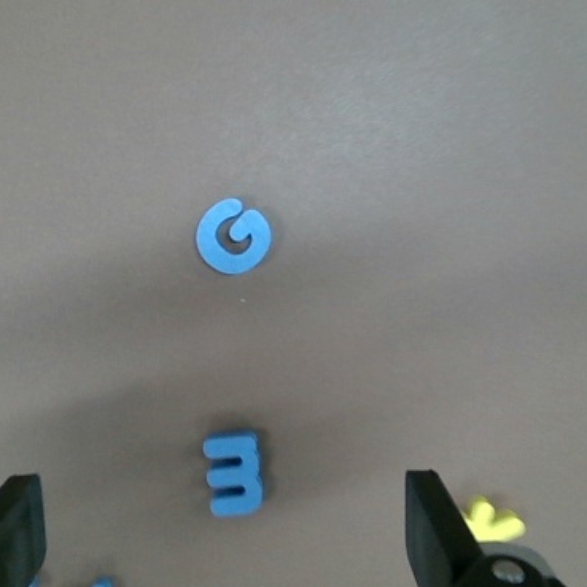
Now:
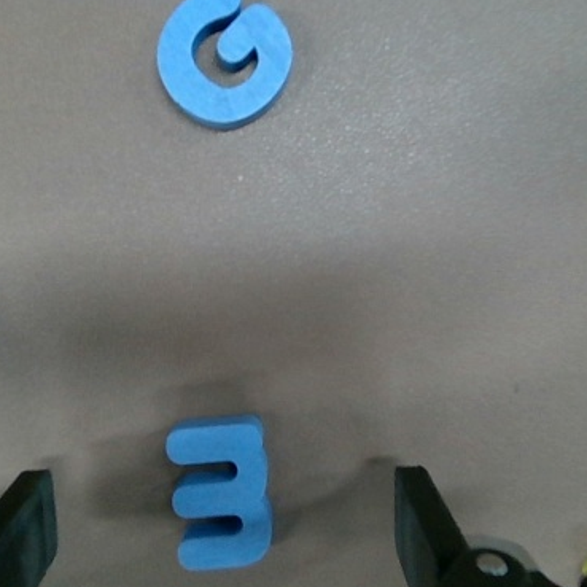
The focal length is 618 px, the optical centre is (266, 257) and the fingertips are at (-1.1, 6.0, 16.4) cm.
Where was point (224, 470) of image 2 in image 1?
[235, 461]
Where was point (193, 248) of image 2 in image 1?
[213, 339]
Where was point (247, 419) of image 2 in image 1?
[248, 433]
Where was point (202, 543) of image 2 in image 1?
[223, 501]
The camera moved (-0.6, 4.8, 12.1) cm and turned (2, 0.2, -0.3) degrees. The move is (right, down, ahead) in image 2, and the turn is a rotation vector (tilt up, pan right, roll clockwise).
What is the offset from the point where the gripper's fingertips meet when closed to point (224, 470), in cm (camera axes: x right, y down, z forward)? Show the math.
In image 1: (235, 461)
Lens distortion: small
Without the rotation = (235, 461) rotated by (-2, -0.2, 0.3) degrees = (231, 485)
Parallax in y = 485 - 470 = 15 px
Pixels from centre = 485 - 257 = 228 px
Depth = (focal length × move down - pixels from centre × move ahead) / parallax = (618 × 4.8 - 228 × 12.1) / 15 = (2966.4 - 2758.8) / 15 = 207.6 / 15 = 13.8 cm
Right of the camera = (x - centre x) × depth / focal length = (224 - 266) × 13.8 / 618 = -0.9 cm
Down from the camera = (y - centre y) × depth / focal length = (470 - 257) × 13.8 / 618 = 4.8 cm
From the fingertips = (right, down, depth) - fingertips = (-0.9, 4.8, 13.8) - (-1.1, 6.0, 16.4) = (0.2, -1.2, -2.6) cm
Would closing now pinch that exact spot? maybe
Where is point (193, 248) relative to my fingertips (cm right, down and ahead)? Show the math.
In image 1: (213, 339)
Lens distortion: small
Without the rotation = (213, 339) rotated by (-2, -0.2, 0.3) degrees = (210, 361)
Parallax in y = 361 - 248 = 113 px
Pixels from centre = 361 - 257 = 104 px
Depth = (focal length × move down - pixels from centre × move ahead) / parallax = (618 × 4.8 - 104 × 12.1) / 113 = (2966.4 - 1258.4) / 113 = 1708 / 113 = 15.1 cm
Right of the camera = (x - centre x) × depth / focal length = (193 - 266) × 15.1 / 618 = -1.8 cm
Down from the camera = (y - centre y) × depth / focal length = (248 - 257) × 15.1 / 618 = -0.2 cm
From the fingertips = (right, down, depth) - fingertips = (-1.8, -0.2, 15.1) - (-1.1, 6.0, 16.4) = (-0.7, -6.2, -1.3) cm
Would closing now pinch that exact spot? no
